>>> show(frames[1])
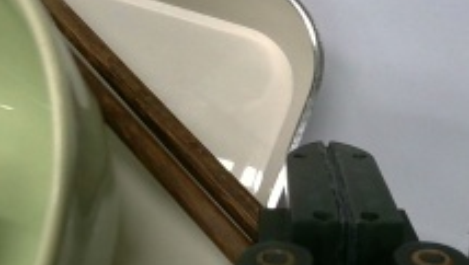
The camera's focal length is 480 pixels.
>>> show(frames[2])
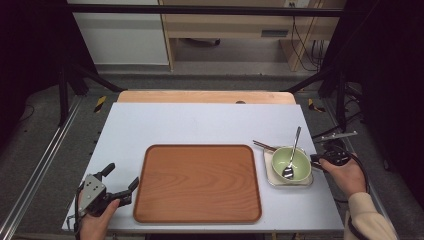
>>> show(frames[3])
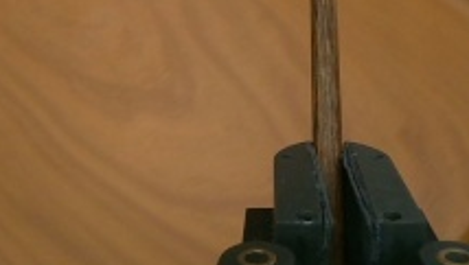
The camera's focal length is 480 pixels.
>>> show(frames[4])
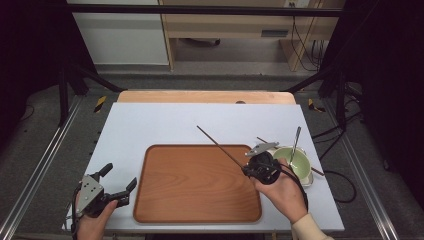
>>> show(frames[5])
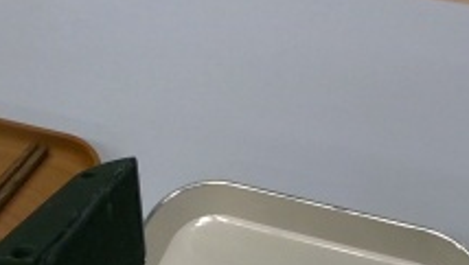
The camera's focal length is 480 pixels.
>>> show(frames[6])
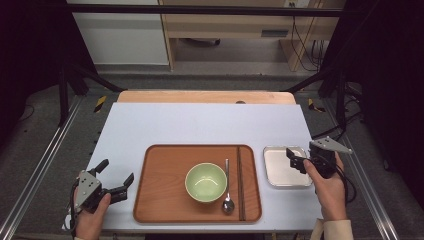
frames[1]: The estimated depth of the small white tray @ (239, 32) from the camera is 15.1 centimeters.
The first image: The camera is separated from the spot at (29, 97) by 13.1 centimeters.
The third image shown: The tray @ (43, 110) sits 20.9 centimeters from the camera.
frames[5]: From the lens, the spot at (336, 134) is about 26.5 centimeters away.
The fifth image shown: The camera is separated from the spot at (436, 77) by 29.3 centimeters.
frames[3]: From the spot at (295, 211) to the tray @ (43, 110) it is 16.0 centimeters.
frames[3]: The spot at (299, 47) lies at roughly 20.9 centimeters from the camera.
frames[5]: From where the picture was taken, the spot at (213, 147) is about 26.5 centimeters away.
